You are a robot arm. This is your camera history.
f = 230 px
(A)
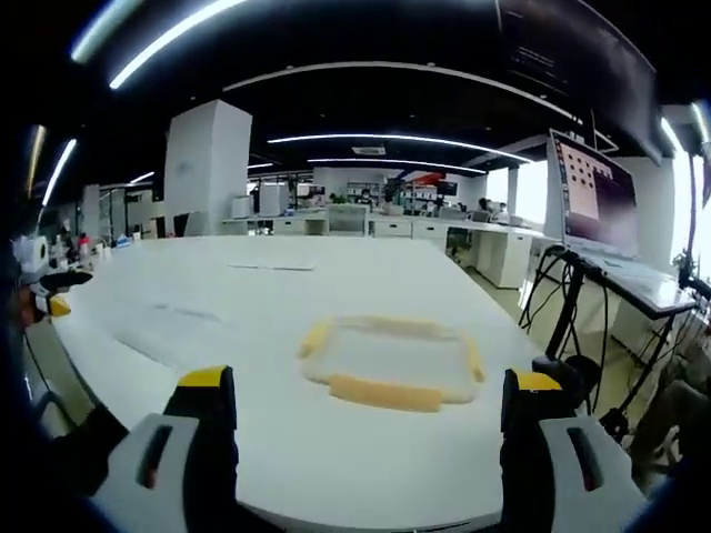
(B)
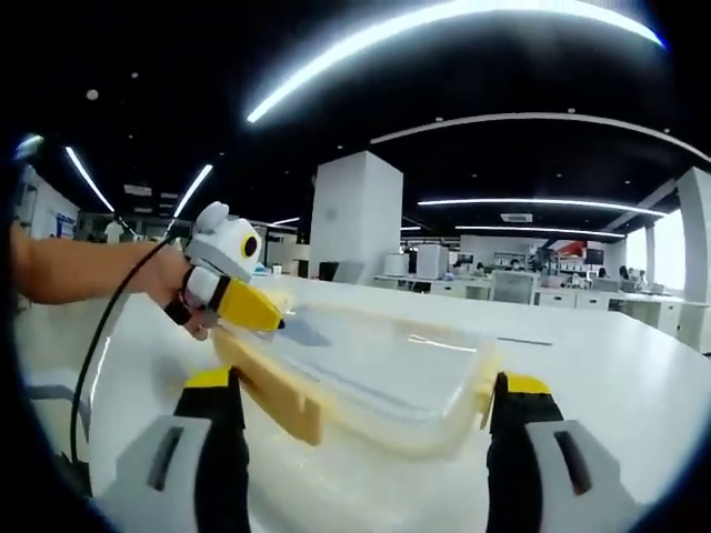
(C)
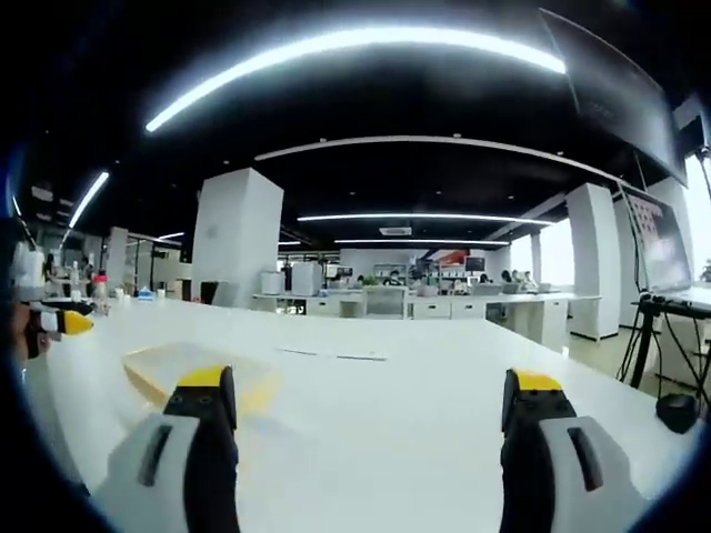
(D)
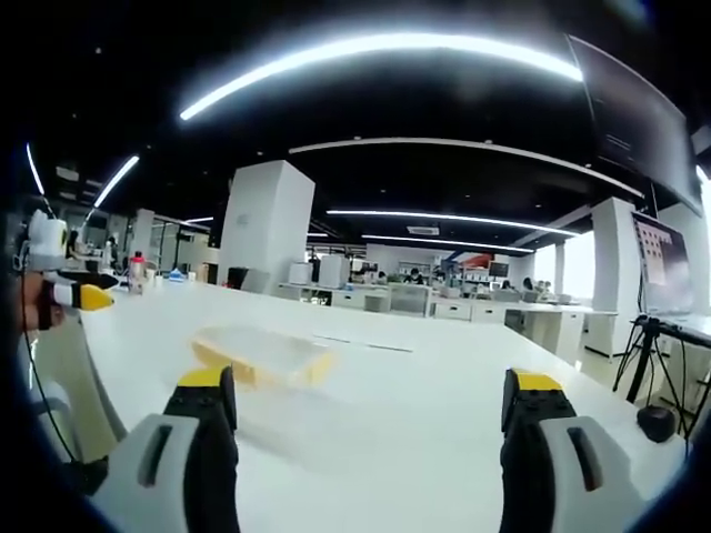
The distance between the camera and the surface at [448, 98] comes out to 182.7 cm.
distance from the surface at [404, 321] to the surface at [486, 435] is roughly 85.3 cm
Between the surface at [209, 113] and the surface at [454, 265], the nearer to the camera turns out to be the surface at [209, 113].
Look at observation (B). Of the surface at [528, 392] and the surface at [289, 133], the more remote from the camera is the surface at [289, 133].
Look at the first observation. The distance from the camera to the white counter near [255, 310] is 38.5 cm.
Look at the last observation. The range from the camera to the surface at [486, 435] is 21.2 cm.
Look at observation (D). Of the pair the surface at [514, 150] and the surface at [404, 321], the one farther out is the surface at [514, 150].
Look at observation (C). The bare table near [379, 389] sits 36.2 cm from the camera.
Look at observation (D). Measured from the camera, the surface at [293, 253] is 357.6 cm away.
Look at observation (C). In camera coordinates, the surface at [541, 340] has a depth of 217.6 cm.
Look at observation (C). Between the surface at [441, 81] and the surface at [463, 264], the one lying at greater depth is the surface at [463, 264].
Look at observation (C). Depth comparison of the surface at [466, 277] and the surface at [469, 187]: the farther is the surface at [466, 277].
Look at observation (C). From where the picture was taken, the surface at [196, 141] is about 212.2 cm away.
